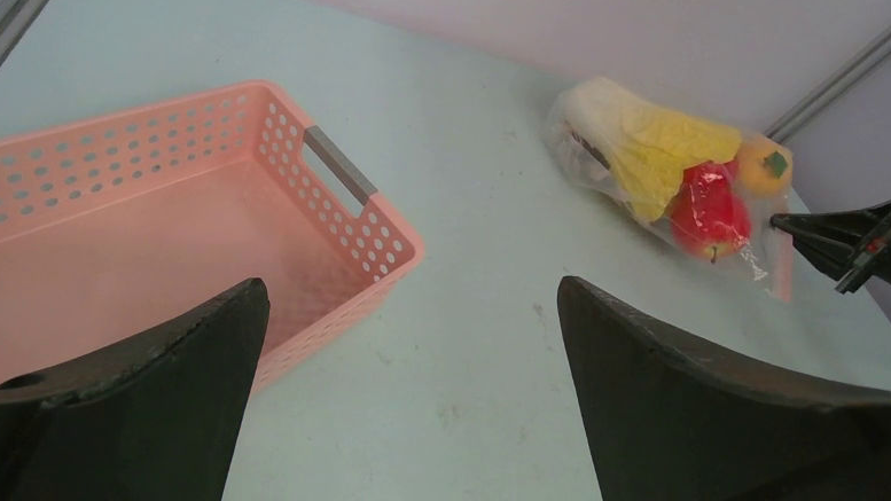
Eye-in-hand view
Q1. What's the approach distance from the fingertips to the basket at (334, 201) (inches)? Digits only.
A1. 7.4

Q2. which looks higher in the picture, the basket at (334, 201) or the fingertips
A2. the basket at (334, 201)

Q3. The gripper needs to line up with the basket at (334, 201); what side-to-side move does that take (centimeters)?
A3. left: 6.6

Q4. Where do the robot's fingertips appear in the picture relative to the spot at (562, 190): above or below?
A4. below

